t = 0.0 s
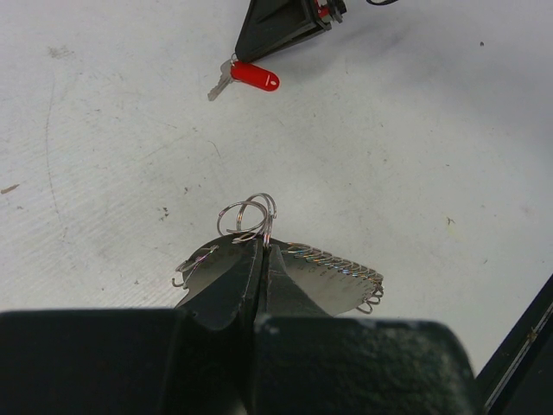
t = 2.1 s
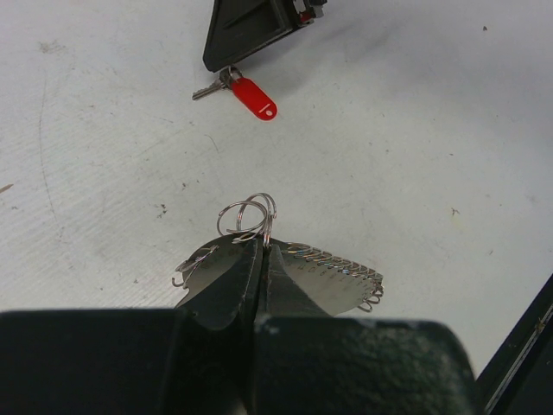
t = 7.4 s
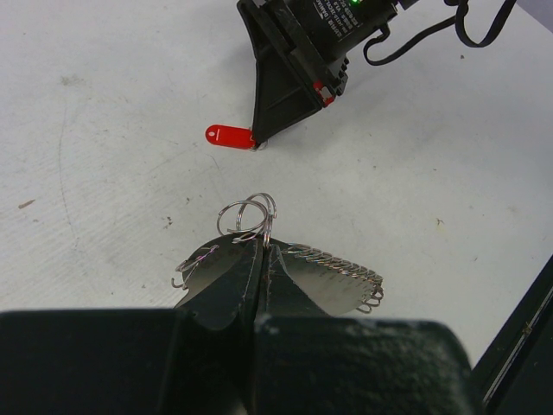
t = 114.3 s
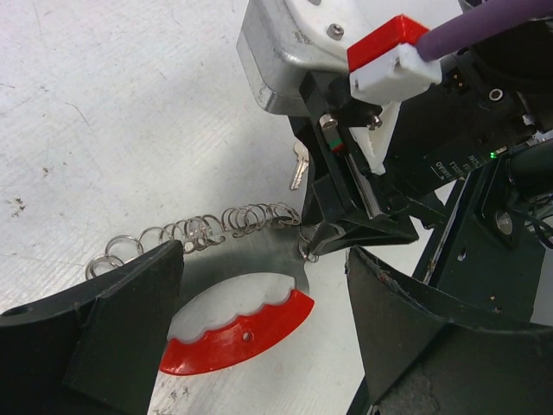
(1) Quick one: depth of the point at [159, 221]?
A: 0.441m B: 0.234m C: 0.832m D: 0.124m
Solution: B
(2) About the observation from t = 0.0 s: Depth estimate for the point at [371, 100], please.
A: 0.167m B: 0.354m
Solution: B
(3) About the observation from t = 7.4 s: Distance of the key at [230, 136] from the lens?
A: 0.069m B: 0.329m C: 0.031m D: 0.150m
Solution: B
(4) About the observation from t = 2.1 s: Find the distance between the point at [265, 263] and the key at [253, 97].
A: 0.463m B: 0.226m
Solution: B
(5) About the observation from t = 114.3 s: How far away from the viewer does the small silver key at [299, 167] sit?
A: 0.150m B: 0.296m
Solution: B
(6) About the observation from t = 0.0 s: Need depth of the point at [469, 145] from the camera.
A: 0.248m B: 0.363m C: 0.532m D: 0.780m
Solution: B
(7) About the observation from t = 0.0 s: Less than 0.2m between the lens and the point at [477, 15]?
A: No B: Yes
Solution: A
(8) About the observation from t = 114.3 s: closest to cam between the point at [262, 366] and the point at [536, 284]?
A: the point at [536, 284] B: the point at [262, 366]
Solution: B
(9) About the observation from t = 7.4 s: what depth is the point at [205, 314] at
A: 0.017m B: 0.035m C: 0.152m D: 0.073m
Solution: D
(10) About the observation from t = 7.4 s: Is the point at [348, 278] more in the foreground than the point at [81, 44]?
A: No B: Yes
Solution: B
